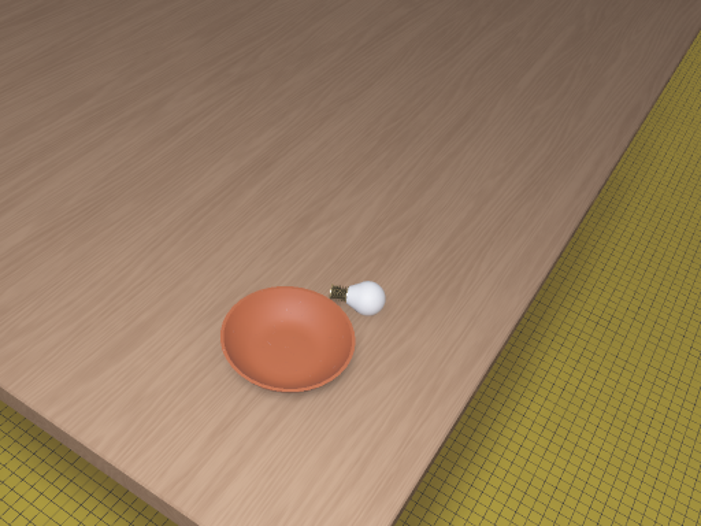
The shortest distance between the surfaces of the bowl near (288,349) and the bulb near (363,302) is 0.013m.
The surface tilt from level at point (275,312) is 38°.
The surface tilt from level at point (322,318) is 44°.
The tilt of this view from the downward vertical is 45°.
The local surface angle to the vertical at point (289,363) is 90°.
